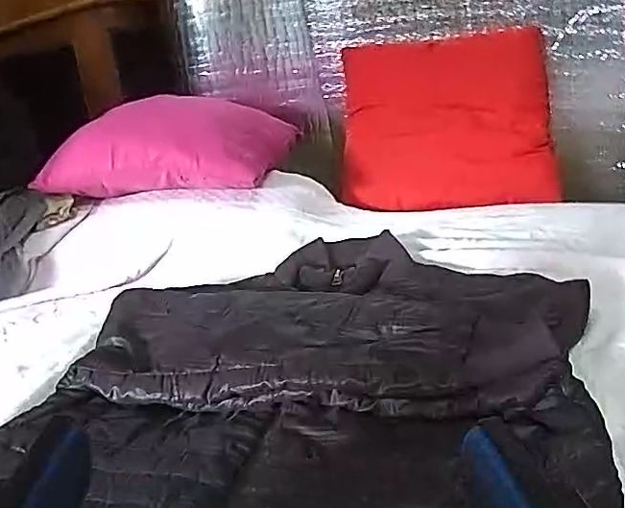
[INFO] distance from camera to the jacket at 309,506: 37.5 centimeters
[INFO] the spot at 435,442 range from camera: 42.2 centimeters
[INFO] depth of the spot at 76,99: 116.5 centimeters
